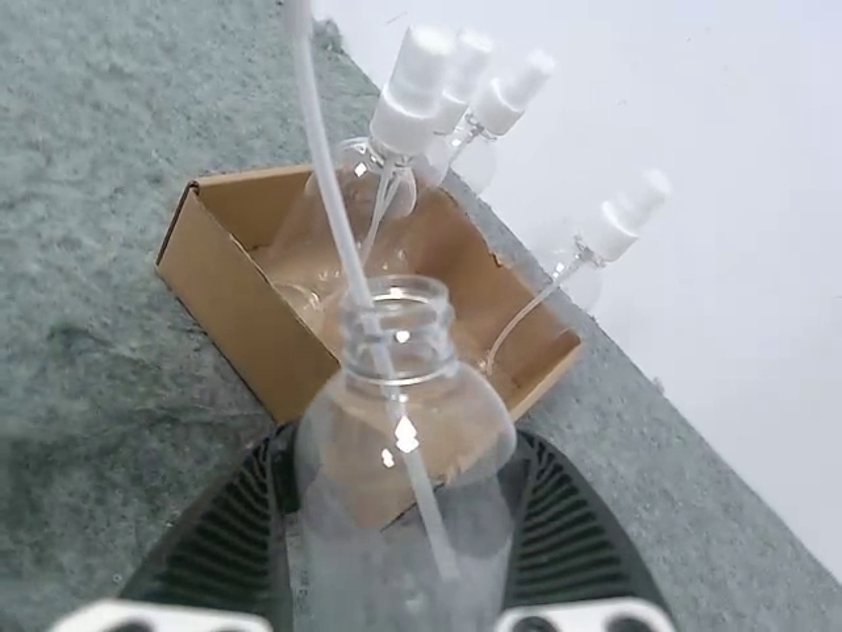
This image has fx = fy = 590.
Sweeping a vertical line from the image's left edge toward its right, would it reach the bottle at 434,411 before the grey felt at 133,98?
a) no
b) yes
a

If the white cap at 408,105 and the grey felt at 133,98 were lined up directly in front of the lens without changing how far each is from it, which would stay fully visible, the white cap at 408,105 or the grey felt at 133,98?
a) the grey felt
b) the white cap
b

When the bottle at 434,411 is pulled away from the grey felt at 133,98, which side of the bottle at 434,411 goes first, right or left?
a) left
b) right
b

If a loop walks image rows from top to bottom, which of the white cap at 408,105 or the bottle at 434,411 does it hit last?
a) the bottle
b) the white cap
a

